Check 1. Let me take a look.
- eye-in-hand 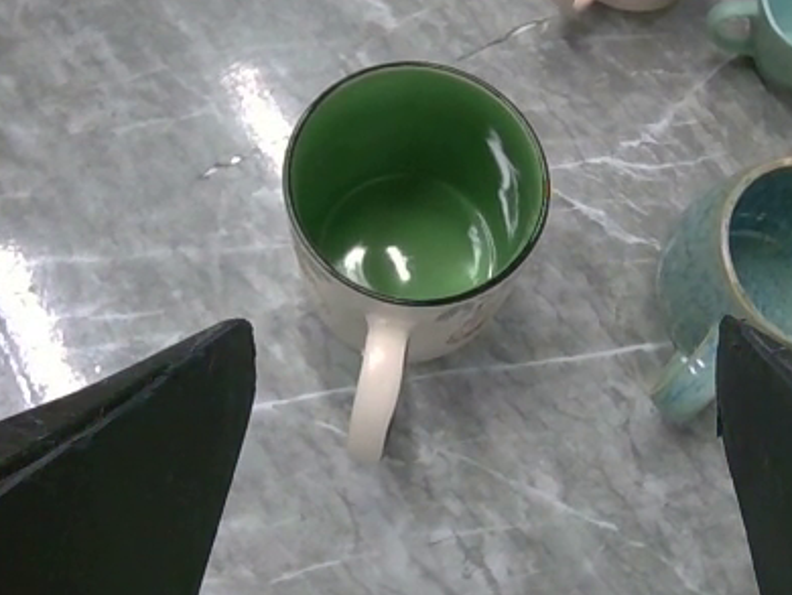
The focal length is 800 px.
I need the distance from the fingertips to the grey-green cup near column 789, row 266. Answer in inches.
~12.5in
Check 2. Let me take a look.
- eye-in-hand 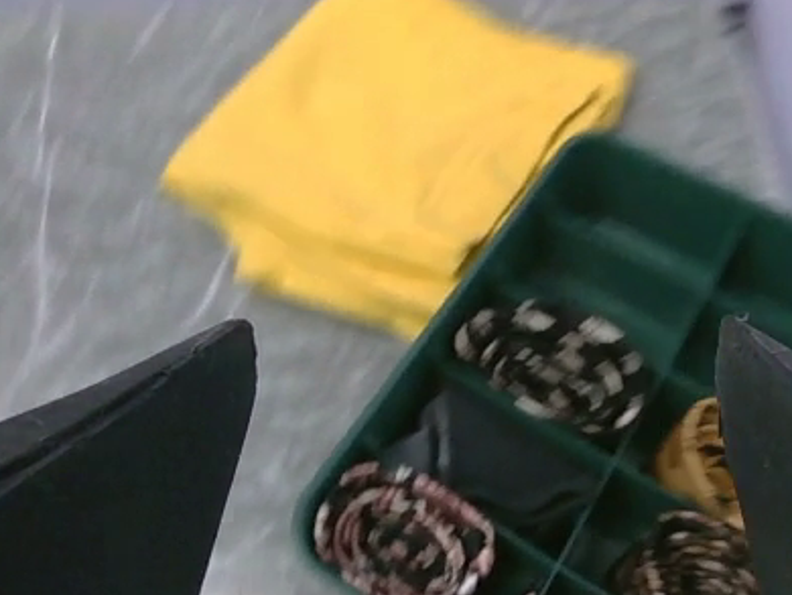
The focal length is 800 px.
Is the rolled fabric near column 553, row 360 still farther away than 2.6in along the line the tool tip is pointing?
yes
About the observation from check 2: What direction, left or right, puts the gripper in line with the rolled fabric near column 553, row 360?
right
